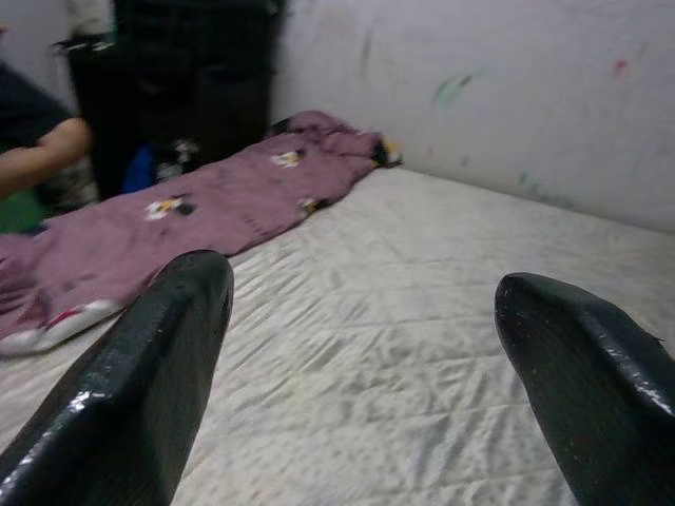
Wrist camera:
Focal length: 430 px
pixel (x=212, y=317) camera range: 8.8 cm
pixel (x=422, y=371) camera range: 62.2 cm
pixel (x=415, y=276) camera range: 84.7 cm
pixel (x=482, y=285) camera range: 83.6 cm
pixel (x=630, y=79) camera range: 106.0 cm
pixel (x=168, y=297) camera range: 7.4 cm
